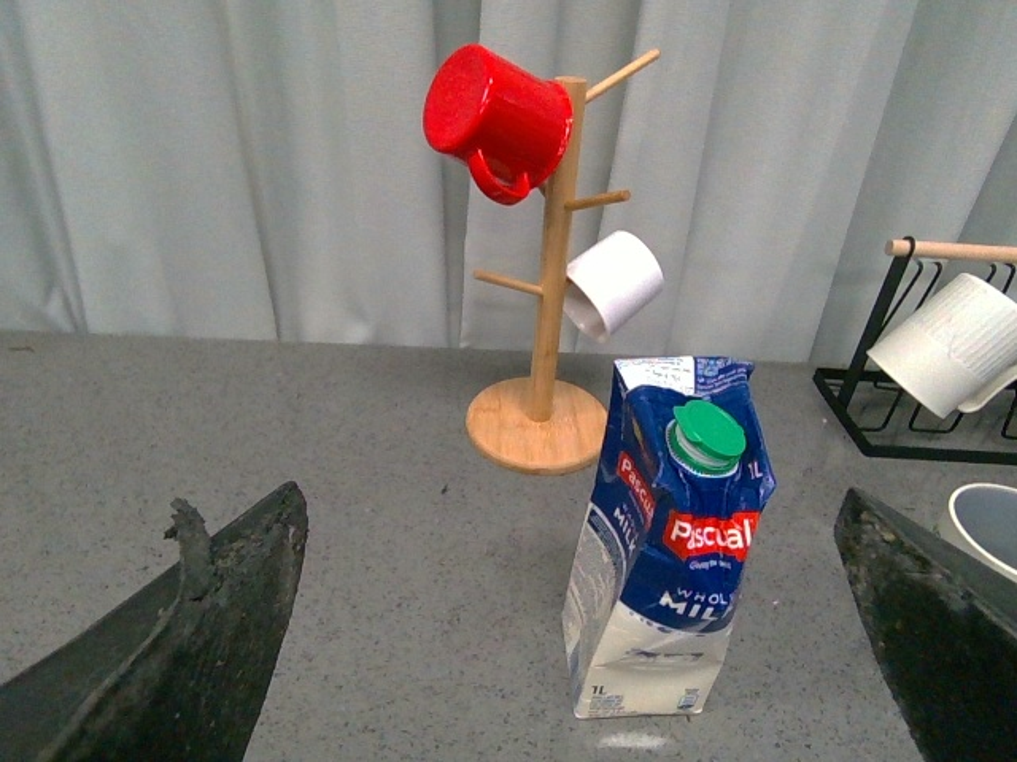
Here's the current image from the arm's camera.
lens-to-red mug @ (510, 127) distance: 14.9 inches
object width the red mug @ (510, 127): 3.7 inches
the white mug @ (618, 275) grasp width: 3.4 inches
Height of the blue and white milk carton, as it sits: 8.0 inches
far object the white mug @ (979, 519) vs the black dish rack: The black dish rack
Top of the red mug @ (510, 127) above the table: 12.0 inches
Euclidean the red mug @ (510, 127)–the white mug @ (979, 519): 15.4 inches
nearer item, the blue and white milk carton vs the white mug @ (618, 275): The blue and white milk carton
